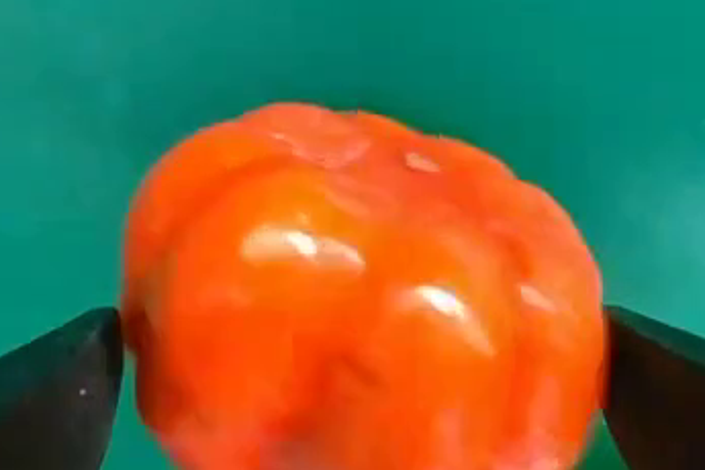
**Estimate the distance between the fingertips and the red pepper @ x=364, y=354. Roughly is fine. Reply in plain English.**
My estimate: 23 millimeters.

